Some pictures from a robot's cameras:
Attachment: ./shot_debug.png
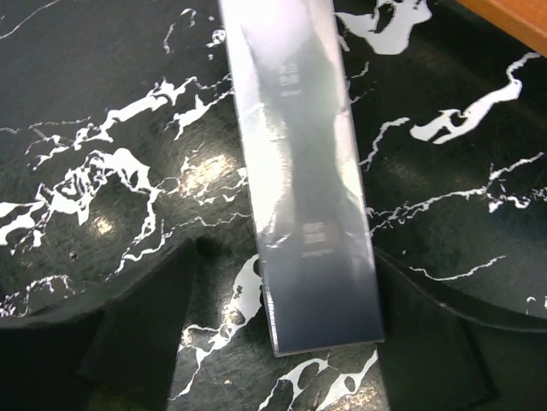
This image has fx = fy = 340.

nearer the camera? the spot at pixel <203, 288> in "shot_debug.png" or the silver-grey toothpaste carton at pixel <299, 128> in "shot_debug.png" the silver-grey toothpaste carton at pixel <299, 128> in "shot_debug.png"
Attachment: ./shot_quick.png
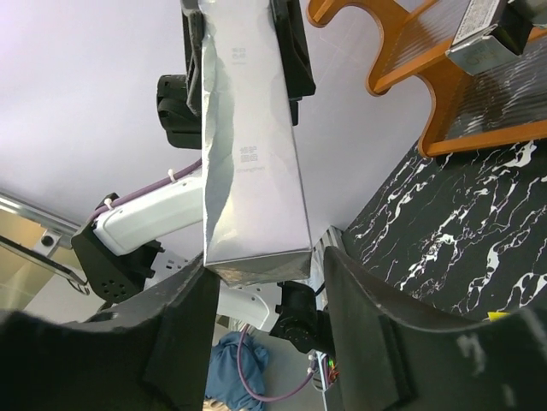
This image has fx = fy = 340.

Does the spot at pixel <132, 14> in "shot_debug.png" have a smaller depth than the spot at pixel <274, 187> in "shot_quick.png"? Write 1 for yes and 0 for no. 0
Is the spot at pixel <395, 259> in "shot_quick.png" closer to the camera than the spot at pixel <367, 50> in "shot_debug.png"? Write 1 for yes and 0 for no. 0
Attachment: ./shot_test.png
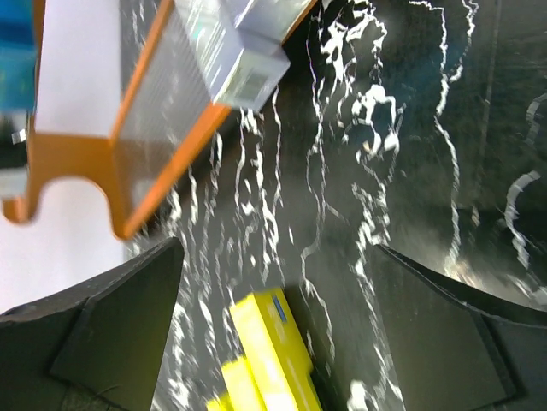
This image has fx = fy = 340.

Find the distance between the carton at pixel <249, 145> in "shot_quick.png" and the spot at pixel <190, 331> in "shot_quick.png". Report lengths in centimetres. approx. 7.1 cm
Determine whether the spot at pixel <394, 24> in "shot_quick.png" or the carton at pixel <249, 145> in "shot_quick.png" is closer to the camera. the carton at pixel <249, 145> in "shot_quick.png"
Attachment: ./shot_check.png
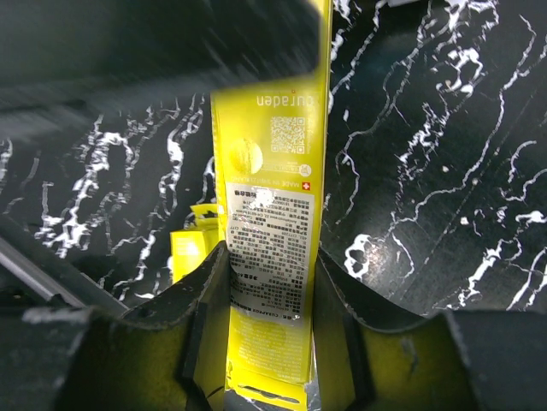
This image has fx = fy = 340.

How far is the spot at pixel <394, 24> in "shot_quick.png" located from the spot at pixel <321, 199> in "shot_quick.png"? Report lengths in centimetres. approx. 37.8 cm
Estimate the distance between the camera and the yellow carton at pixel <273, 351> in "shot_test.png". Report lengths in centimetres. approx. 24.0 cm
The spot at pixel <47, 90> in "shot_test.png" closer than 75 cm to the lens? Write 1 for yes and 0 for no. 1
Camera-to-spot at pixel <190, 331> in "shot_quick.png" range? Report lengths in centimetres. approx. 8.8 cm
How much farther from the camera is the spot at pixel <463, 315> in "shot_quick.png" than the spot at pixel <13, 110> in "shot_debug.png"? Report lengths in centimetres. 23.3 cm
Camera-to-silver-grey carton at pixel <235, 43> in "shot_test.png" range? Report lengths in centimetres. approx. 20.1 cm
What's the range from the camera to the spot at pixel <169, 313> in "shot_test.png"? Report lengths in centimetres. approx. 13.4 cm
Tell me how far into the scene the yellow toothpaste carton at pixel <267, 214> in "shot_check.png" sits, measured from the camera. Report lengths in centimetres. approx. 11.8 cm
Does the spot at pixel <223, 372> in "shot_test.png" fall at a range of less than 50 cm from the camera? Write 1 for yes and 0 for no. 1
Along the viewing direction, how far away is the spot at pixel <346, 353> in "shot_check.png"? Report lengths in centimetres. approx. 6.4 cm
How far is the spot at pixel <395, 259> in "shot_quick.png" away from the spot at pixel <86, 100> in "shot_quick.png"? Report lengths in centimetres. approx. 65.9 cm
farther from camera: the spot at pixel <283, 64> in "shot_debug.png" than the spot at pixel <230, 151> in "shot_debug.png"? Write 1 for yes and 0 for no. 0
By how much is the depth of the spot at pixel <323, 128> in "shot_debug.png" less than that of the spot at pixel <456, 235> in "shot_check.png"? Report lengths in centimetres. 18.7 cm
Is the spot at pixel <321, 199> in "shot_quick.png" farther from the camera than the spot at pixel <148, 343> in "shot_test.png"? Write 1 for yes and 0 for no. 1
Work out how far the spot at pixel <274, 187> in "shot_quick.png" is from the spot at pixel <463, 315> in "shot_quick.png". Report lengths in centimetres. approx. 37.5 cm
